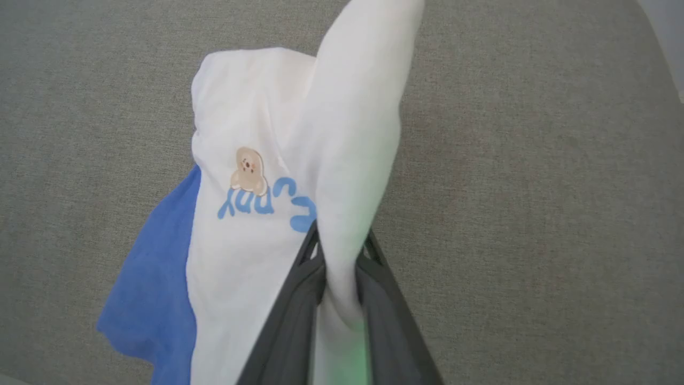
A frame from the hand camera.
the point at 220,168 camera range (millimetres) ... 121
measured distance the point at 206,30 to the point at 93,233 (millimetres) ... 203
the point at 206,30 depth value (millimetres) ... 249
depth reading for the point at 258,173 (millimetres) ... 107
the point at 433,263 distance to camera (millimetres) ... 179
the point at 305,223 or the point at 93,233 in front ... point at 305,223
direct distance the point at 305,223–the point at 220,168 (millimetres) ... 53
